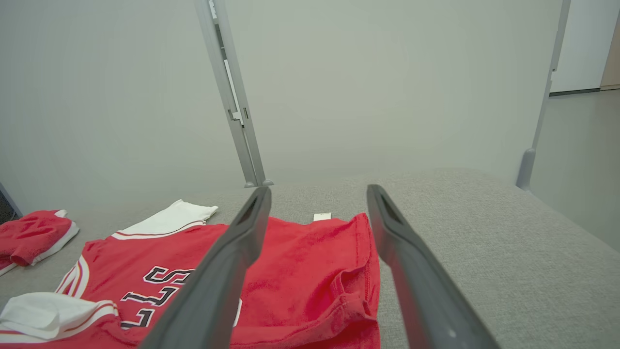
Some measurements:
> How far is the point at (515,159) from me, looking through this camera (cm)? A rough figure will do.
82 centimeters
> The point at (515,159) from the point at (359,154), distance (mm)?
551 millimeters
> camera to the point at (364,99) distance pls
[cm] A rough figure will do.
75 centimeters
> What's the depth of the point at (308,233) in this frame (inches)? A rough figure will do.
12 inches
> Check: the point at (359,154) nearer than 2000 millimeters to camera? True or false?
True
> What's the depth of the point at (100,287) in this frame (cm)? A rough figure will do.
30 centimeters
